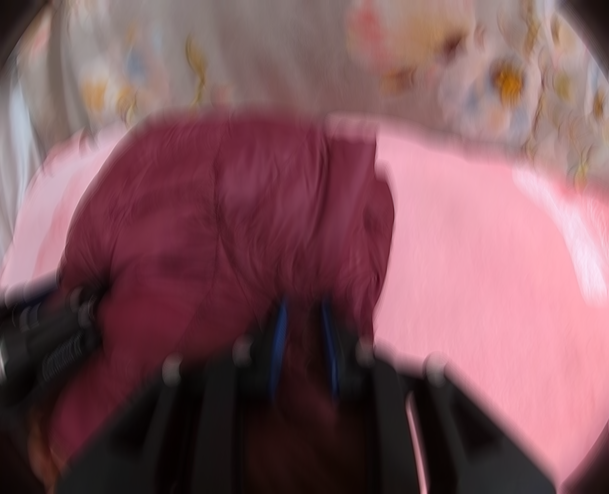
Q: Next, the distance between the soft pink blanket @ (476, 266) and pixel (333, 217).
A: about 13.4 cm
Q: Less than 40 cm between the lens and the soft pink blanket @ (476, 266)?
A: yes
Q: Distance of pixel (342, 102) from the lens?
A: about 28.4 cm
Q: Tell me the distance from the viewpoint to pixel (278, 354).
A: about 8.3 cm
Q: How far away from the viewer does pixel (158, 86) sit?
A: about 26.9 cm
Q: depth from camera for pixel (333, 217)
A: about 11.1 cm
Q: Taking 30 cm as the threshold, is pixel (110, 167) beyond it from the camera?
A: no
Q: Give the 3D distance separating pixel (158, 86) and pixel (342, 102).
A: about 30.6 cm
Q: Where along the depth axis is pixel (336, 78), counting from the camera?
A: about 25.1 cm
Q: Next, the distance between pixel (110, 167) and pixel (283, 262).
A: about 17.1 cm
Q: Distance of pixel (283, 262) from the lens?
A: about 11.4 cm
